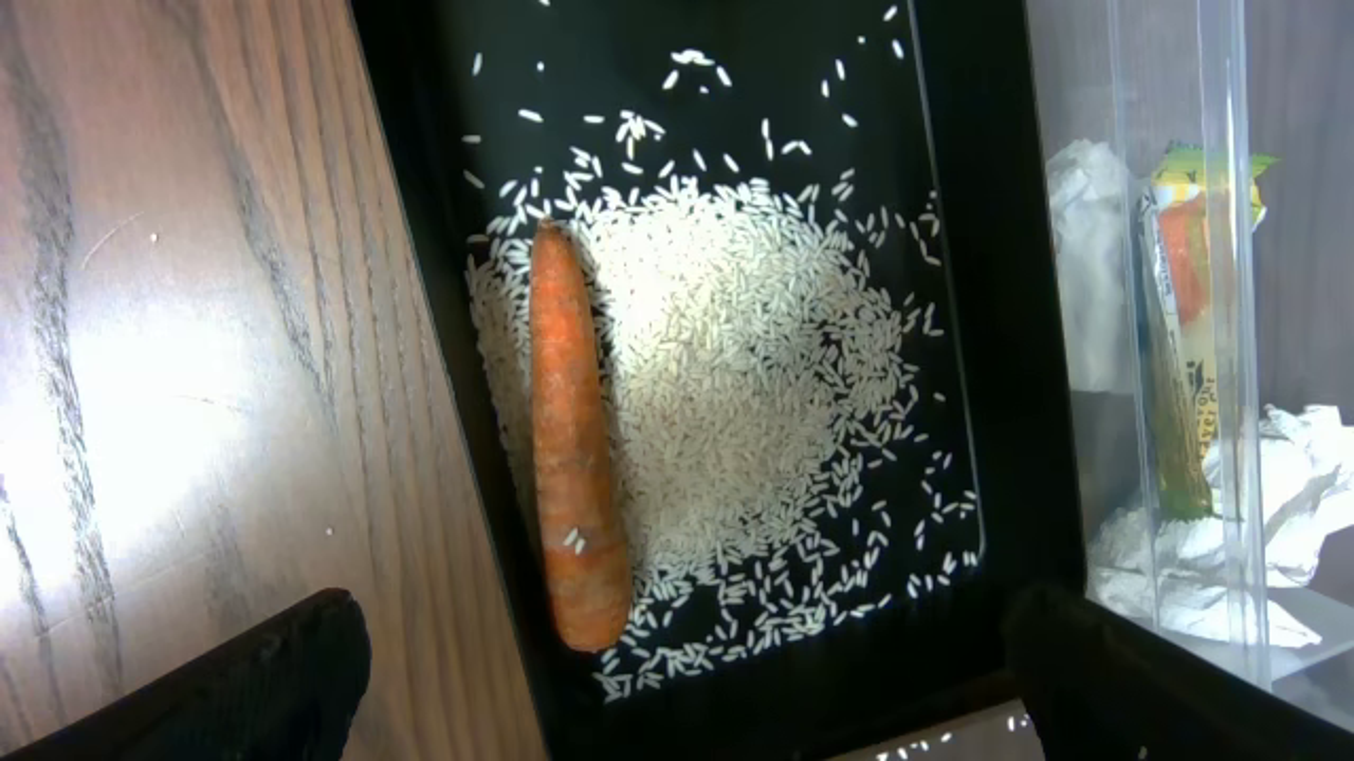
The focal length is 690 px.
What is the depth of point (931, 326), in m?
0.254
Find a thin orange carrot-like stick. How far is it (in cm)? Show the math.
Position in the image: (574, 447)
Opposite edges: (541, 225), (598, 649)
Size in pixels = √((598 − 541)² + (649 − 225)²) = 428 px
Real size ≈ 12.9 cm
Distance from the camera = focal length × real size / size in pixels = 690 × 12.9 / 428 = 20.8 cm
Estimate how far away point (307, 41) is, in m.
0.194
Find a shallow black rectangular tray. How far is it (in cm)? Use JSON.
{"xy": [984, 381], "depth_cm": 25.3}
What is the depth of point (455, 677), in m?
0.225
